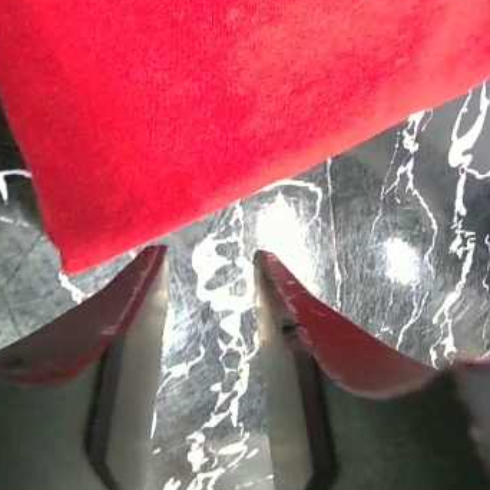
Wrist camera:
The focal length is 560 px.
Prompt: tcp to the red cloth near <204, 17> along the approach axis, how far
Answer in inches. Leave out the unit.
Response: 2

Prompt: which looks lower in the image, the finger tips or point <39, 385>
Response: point <39, 385>

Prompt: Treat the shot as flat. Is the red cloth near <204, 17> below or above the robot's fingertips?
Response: above

